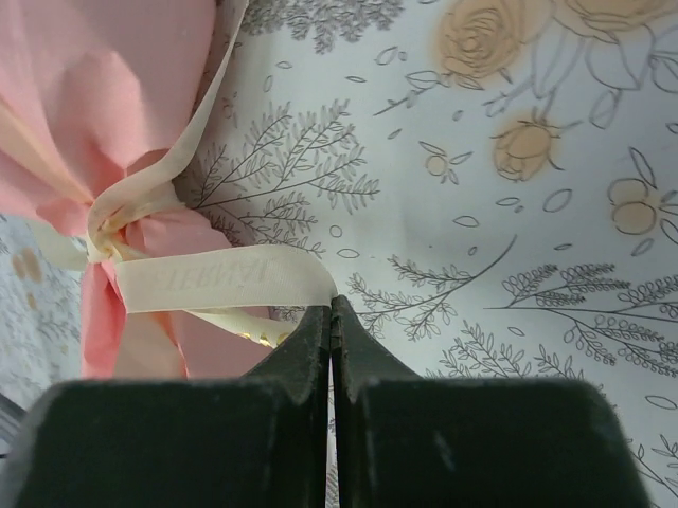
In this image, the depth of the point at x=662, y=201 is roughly 11.8 centimeters.
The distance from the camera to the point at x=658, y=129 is 11.4 centimeters.
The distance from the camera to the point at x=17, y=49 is 15.1 centimeters.
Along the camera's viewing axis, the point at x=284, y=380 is 7.6 centimeters out.
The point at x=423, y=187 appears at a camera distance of 15.8 centimeters.
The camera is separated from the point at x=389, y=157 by 16.2 centimeters.
